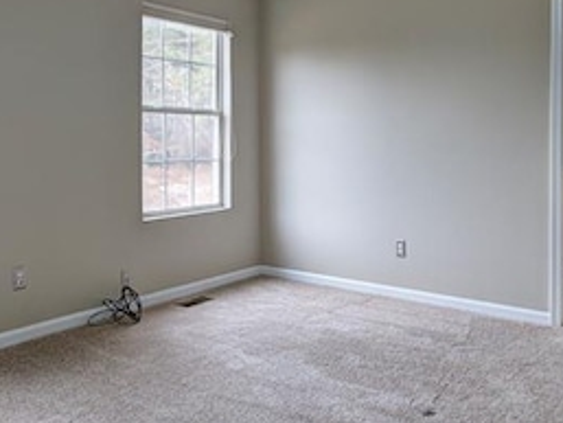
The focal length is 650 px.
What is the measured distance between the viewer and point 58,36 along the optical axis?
12.4ft

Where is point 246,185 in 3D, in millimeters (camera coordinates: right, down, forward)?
(-289, -231, 5341)

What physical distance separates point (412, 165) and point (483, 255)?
78 cm

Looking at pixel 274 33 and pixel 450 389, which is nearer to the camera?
pixel 450 389

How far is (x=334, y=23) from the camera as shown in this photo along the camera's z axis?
16.1 feet

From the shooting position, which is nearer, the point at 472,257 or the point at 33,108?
the point at 33,108

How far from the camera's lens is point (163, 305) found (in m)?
4.58

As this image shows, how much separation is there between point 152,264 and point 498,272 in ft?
7.64

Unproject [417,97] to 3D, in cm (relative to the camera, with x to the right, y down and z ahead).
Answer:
(96, -82, 458)

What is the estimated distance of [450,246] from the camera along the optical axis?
179 inches

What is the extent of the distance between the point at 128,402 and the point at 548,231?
2.72m

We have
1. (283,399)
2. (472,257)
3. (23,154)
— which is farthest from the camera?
(472,257)

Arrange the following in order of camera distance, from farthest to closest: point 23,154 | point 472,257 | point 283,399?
point 472,257 → point 23,154 → point 283,399

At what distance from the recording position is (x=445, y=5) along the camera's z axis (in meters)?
4.39

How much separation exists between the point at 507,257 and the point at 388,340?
41.8 inches

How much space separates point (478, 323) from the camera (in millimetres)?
4226

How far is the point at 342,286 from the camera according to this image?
5080mm

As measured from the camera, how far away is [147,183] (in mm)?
4543

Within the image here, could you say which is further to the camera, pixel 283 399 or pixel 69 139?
pixel 69 139

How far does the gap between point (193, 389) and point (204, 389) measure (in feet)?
0.17

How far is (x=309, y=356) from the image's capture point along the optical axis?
362 cm

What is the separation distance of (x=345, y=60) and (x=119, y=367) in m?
2.77

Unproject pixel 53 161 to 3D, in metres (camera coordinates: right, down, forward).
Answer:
(-1.36, -0.31, 3.85)
